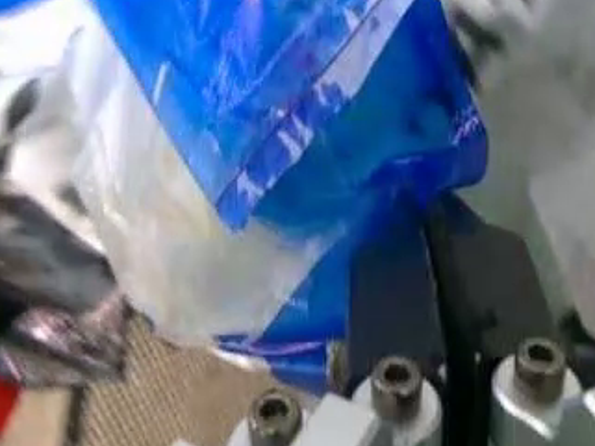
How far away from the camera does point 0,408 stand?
88.5 centimetres

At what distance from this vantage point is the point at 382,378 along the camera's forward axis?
85mm

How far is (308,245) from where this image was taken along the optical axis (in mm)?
123

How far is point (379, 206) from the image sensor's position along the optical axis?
4.77 inches

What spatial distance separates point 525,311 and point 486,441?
1.7cm

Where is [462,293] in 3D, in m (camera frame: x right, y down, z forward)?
(0.029, 0.009, 0.102)

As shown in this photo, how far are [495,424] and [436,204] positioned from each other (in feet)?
0.144

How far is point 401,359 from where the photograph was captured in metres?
0.087

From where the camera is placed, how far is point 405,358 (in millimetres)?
91

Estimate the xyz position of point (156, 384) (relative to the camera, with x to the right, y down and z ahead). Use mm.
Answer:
(-155, 135, 692)

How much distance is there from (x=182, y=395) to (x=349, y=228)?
0.564 metres

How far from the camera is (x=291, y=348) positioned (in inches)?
5.20

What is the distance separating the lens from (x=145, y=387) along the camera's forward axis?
700 mm

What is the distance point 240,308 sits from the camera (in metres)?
0.132

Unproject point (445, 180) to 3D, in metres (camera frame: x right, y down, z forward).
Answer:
(0.031, -0.007, 0.123)
